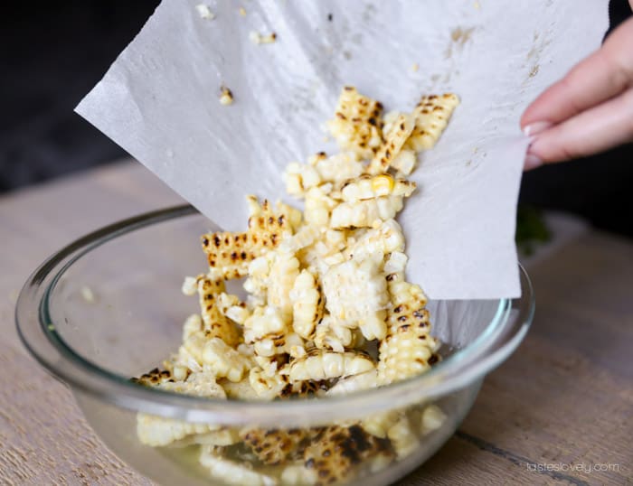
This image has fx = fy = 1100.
How far away does the bowl rim sit from the point where this was shot (centimeters)? Tell me briefly. Answer: 50.3 cm or so.
How long is the bowl rim at its longest point (centimeters)? Tell me briefly. Answer: Estimated 23.5 cm.
